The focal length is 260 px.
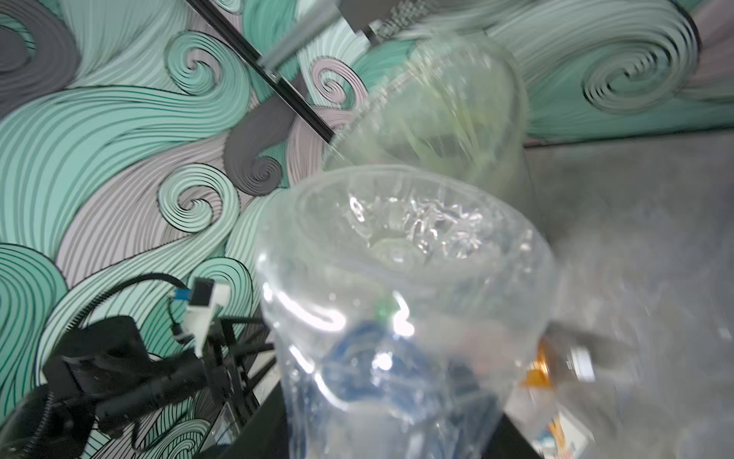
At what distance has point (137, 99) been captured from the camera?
560 mm

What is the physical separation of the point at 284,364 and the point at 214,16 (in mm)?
822

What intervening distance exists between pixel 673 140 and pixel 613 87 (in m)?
0.109

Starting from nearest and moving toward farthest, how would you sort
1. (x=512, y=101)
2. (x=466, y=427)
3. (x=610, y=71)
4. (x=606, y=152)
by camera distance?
1. (x=466, y=427)
2. (x=512, y=101)
3. (x=610, y=71)
4. (x=606, y=152)

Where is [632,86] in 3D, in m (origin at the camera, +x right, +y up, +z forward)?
(0.370, 0.190, 0.374)

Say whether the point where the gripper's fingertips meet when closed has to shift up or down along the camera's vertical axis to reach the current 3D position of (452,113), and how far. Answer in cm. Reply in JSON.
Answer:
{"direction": "up", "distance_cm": 19.3}

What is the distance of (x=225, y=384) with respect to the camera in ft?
1.082

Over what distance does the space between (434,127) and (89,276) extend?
744mm

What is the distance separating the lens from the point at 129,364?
28.6 centimetres

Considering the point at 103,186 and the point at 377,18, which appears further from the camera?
the point at 103,186

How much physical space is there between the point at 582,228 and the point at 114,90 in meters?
0.908

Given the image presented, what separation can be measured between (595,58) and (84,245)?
37.96 inches

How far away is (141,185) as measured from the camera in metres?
0.579

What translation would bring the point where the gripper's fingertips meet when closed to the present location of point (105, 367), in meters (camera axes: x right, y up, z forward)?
(-0.283, -0.087, 0.175)

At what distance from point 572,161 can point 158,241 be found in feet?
2.887

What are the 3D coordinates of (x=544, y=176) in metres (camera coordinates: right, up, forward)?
(0.300, 0.082, 0.463)

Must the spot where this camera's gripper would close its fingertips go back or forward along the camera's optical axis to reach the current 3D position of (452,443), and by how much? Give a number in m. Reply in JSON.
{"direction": "back", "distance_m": 0.032}

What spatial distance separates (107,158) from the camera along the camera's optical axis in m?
0.539

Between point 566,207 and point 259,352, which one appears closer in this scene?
point 259,352

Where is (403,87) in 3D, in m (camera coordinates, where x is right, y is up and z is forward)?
(0.036, 0.176, 0.350)

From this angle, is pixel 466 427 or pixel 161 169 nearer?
pixel 466 427

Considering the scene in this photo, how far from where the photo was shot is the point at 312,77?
2.228 ft

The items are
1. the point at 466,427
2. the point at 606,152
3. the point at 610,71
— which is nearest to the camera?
the point at 466,427

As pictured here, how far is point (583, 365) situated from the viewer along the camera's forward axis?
284 millimetres

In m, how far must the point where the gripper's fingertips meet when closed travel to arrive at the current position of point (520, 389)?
0.349

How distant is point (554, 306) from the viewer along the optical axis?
0.363 meters

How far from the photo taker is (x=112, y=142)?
54.2 centimetres
